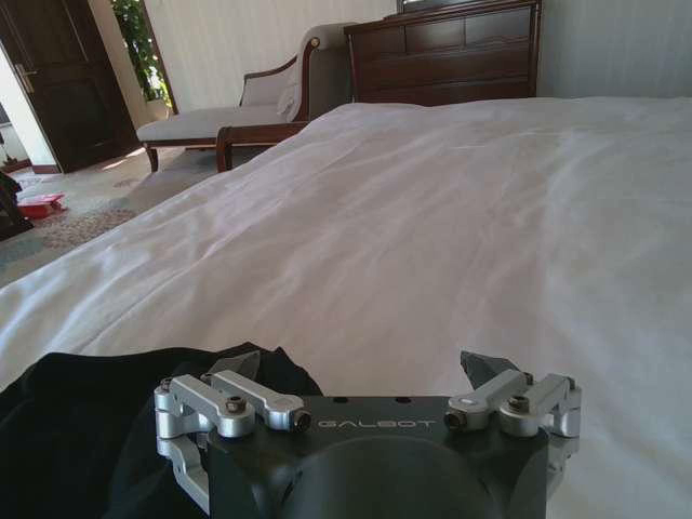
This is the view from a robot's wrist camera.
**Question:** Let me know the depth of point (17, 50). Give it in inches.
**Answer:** 144.5 in

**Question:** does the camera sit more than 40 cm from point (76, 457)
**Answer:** no

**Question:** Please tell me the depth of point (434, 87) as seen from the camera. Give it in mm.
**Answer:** 2622 mm

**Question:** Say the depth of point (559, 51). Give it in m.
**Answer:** 2.663 m

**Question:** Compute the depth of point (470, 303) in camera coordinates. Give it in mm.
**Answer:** 389 mm

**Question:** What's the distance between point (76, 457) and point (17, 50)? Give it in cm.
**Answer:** 474.5 cm

